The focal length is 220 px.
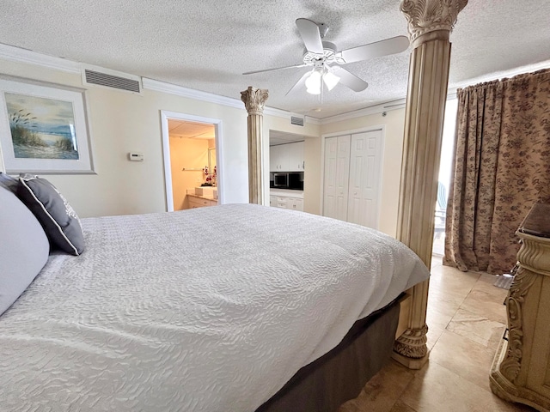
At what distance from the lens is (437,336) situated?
1.71 metres

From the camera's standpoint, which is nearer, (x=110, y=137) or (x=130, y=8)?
(x=130, y=8)

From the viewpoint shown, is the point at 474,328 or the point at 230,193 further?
the point at 230,193

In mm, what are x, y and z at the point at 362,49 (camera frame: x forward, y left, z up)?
(1641, -637, 1145)

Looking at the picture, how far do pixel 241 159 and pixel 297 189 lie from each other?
230cm

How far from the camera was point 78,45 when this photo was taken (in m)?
2.02

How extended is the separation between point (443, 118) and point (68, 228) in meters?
1.96

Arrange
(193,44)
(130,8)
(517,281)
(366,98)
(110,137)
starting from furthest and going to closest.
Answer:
(366,98) → (110,137) → (193,44) → (130,8) → (517,281)

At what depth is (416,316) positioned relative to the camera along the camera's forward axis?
1422mm

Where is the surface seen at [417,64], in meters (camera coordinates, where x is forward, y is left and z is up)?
(1.25, -0.79, 0.79)

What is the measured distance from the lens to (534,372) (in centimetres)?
113

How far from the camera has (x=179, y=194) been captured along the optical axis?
5.59 m

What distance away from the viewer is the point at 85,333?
52cm

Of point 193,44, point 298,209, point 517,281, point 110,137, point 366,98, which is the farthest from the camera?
point 298,209

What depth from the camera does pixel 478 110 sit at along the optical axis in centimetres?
264

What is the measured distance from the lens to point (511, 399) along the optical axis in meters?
1.19

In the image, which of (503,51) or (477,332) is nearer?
(477,332)

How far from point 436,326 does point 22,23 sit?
3.99 m

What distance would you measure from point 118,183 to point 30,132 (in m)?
0.83

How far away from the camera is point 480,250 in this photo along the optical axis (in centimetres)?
275

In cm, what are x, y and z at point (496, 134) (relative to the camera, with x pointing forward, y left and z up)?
(254, -250, 81)

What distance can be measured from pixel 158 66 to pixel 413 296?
3.15 m

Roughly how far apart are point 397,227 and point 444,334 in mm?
1028
